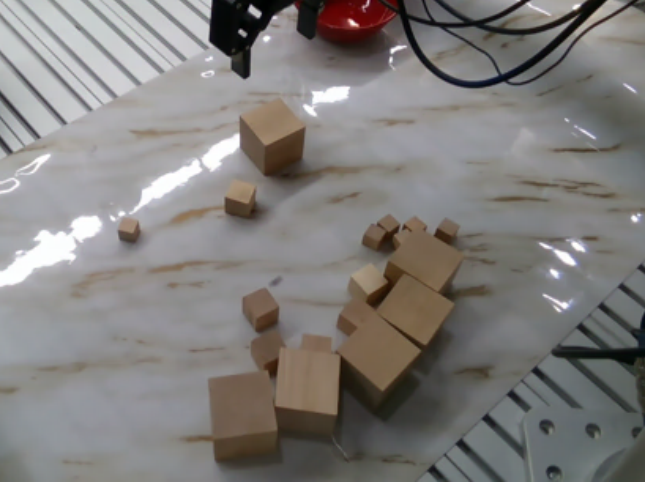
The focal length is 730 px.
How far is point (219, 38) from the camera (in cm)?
68.2
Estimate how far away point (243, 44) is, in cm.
69.0
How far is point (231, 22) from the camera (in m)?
0.66
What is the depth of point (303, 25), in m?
0.76
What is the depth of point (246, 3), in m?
0.69
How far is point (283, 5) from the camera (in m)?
0.70
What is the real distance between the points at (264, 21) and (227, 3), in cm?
4.9
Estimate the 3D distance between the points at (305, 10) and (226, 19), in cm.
12.4
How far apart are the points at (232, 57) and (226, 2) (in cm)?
7.4
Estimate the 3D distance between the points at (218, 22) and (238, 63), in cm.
5.7
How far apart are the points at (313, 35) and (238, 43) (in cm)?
10.7
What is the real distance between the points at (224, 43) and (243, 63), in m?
0.04
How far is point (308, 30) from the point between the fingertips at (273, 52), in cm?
4.5
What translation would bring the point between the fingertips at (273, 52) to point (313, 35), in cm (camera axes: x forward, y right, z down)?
0.9, 4.1, -2.0
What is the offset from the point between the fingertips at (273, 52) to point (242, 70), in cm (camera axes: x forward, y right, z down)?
-3.0, -3.2, 2.3
